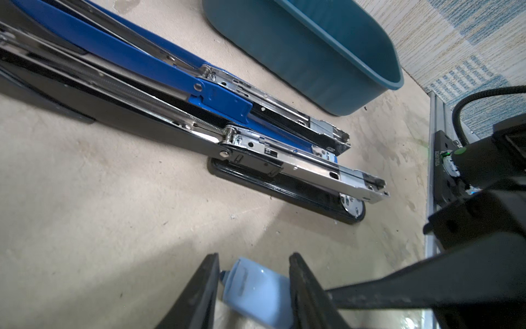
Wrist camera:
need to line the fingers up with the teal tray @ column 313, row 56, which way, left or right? Right.
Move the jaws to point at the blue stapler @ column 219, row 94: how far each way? Left by 2.3 cm, then up by 6.6 cm.
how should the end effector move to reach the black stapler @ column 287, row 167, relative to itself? Right by 2.6 cm, then up by 2.2 cm, then forward by 5.5 cm.
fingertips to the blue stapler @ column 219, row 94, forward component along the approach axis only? 8.2 cm.
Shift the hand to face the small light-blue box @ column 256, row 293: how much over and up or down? Right by 0.2 cm, then down by 1.1 cm.
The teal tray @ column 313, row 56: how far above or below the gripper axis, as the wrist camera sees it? Up by 9.0 cm.
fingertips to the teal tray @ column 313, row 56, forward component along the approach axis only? 14.1 cm.
